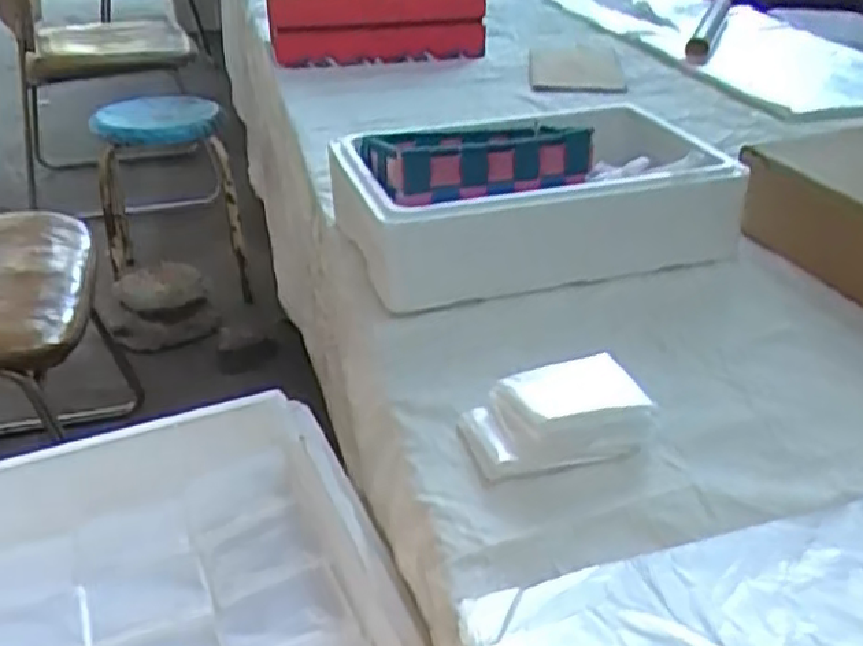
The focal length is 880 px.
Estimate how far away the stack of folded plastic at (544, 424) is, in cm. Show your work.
Endpoints: (464, 441), (652, 399)
Physical span: about 12.2 cm
Apparent span = sqrt((652 - 464)^2 + (441 - 399)^2) = 193 px
Depth = focal length * physical span / apparent span = 880 * 12.2 / 193 = 55.6 cm
